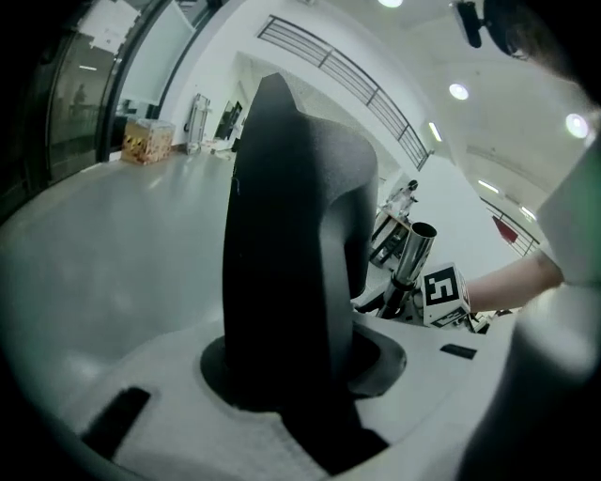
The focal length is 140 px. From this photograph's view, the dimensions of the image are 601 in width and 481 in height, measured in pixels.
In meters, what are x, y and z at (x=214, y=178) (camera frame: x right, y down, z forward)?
(-1.179, -0.847, 1.696)

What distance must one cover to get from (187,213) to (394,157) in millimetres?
5184

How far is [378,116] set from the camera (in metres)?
2.816

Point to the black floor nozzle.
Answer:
[291, 253]

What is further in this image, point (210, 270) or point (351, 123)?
point (351, 123)

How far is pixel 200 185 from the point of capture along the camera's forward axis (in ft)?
4.376

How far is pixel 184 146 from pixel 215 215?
234.7 cm

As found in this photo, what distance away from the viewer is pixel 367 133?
3.147 meters

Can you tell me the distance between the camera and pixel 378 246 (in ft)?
6.656

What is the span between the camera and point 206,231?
2.868ft

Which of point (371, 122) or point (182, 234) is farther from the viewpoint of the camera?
point (371, 122)

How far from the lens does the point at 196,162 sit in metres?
1.830

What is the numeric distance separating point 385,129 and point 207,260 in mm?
4883

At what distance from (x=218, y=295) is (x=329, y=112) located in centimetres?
474.9

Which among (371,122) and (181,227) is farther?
(371,122)

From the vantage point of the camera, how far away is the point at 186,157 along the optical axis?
5.965ft

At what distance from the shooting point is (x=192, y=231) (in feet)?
2.633

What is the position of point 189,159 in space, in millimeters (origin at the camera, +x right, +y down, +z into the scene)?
(-1836, -1330, 1808)
